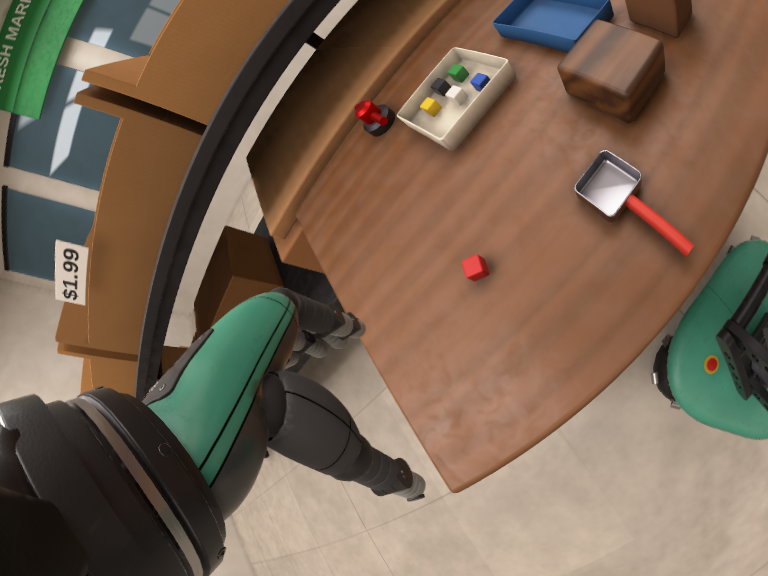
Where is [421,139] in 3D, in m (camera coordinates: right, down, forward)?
(0.066, -0.261, 0.495)

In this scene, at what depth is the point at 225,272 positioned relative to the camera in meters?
1.342

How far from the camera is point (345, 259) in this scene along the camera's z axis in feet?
1.869

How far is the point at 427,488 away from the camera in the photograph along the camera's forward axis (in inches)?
46.74

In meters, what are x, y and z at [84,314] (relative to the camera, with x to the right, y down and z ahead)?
(-1.260, 0.112, 0.852)

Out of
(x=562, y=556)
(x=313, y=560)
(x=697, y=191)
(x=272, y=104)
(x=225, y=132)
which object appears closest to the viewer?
(x=697, y=191)

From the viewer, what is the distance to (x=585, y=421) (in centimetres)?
83.9

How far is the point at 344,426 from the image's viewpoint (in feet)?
0.331

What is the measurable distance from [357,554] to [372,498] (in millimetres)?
481

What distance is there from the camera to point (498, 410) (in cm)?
33.0

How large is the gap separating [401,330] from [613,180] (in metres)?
0.355

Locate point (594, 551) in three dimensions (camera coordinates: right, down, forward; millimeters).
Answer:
(780, 976, 641)

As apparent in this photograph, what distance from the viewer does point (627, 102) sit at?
0.742 ft

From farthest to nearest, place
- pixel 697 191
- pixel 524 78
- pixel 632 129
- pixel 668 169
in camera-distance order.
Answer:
pixel 524 78
pixel 632 129
pixel 668 169
pixel 697 191

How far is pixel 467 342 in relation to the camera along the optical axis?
0.377 metres

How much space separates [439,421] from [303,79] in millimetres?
1110

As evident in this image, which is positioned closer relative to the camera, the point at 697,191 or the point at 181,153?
the point at 697,191

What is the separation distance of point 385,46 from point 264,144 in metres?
0.582

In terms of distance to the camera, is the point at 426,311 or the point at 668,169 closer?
the point at 668,169

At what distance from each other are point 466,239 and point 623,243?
0.207 metres

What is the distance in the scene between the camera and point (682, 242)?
0.656ft

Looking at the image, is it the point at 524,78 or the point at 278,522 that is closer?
the point at 524,78

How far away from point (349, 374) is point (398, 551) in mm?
1040
